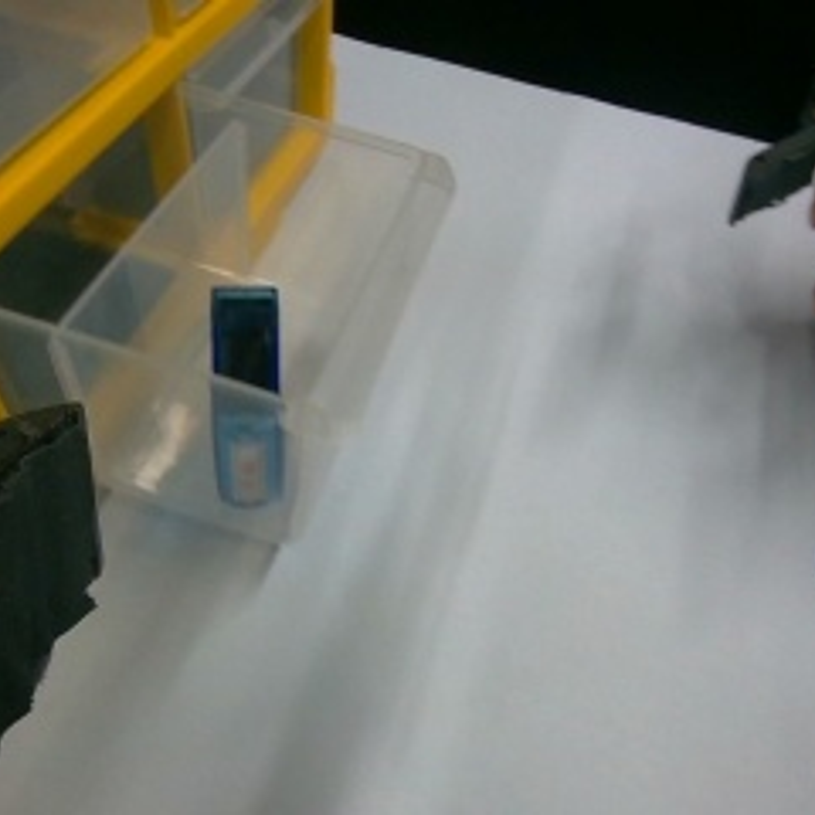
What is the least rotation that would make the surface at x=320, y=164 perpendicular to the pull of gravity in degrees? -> 89°
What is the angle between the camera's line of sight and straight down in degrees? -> 38°
